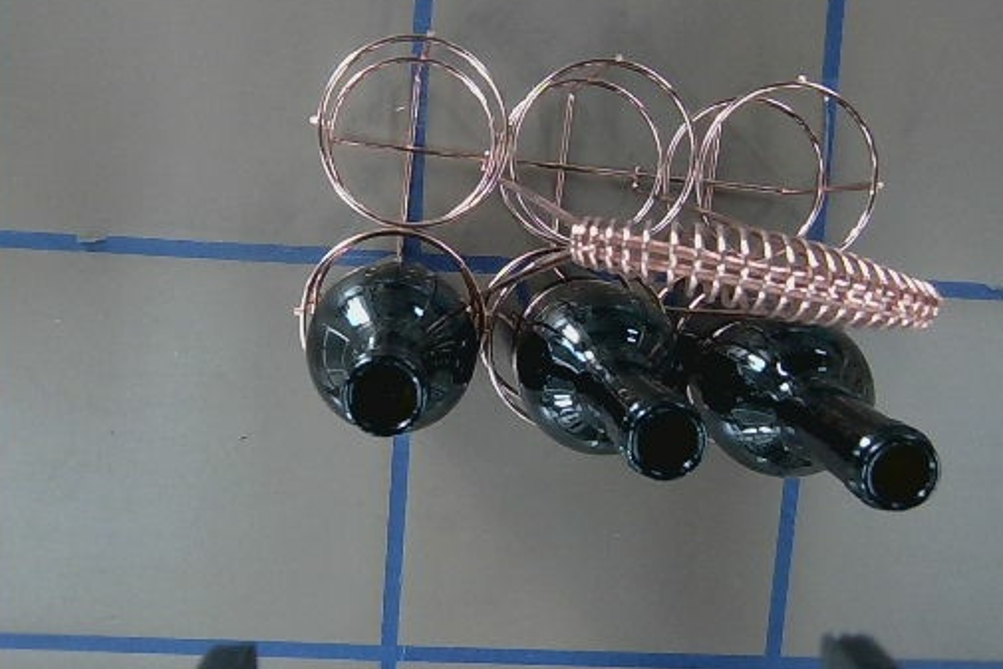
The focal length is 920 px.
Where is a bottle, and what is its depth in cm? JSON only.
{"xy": [392, 334], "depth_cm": 34.6}
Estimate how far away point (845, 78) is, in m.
0.54
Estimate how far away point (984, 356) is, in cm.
55.8
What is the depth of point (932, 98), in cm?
53.9
